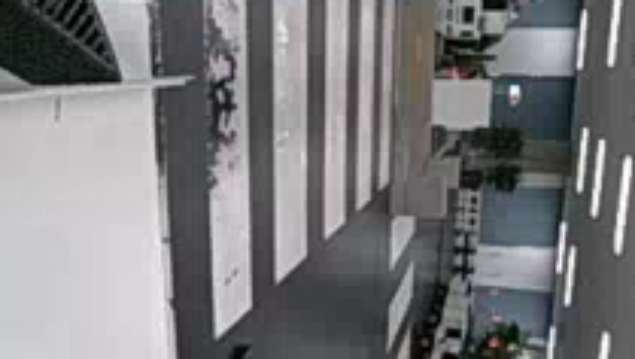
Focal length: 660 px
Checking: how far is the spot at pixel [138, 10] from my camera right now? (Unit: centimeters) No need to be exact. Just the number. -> 62
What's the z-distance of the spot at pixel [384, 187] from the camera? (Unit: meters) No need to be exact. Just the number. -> 6.21
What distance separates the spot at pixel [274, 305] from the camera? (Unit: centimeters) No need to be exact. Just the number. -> 334
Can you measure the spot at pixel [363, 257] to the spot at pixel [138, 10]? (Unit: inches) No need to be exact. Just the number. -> 194
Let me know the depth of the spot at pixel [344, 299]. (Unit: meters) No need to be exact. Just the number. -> 4.87
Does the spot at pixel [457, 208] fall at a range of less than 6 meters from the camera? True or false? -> false
